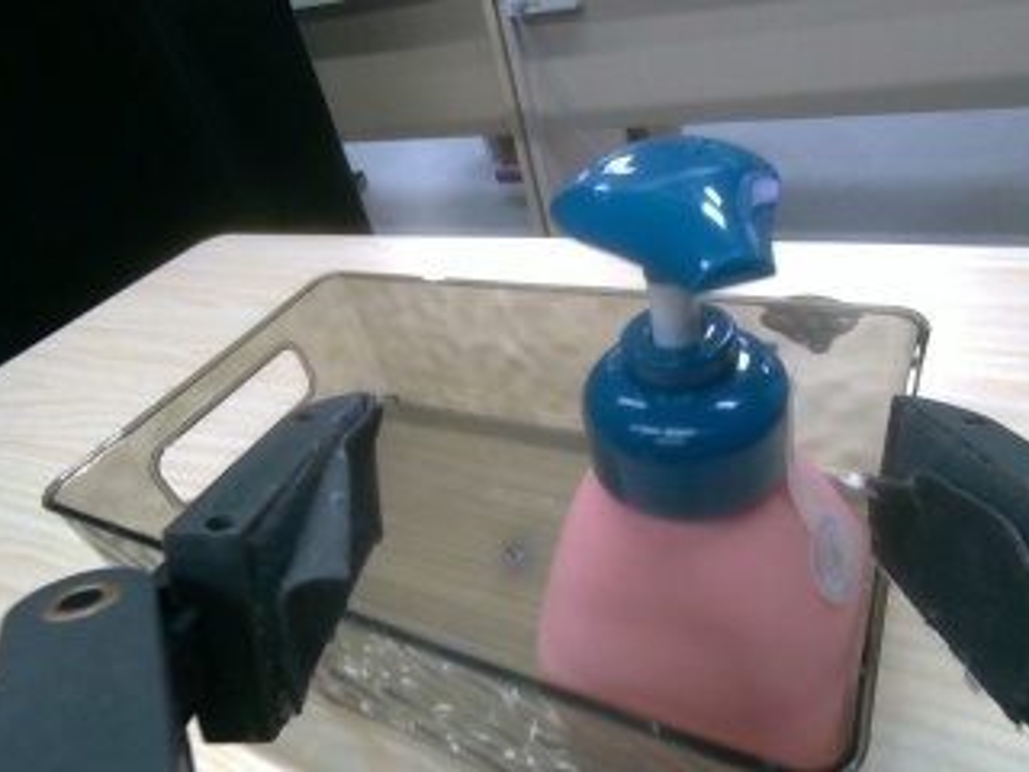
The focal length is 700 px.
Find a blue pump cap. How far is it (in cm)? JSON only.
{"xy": [670, 201], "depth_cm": 8.6}
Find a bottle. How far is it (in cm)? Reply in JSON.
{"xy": [702, 625], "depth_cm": 12.4}
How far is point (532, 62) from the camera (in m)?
1.605
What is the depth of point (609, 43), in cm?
150.1
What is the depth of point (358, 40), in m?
1.765
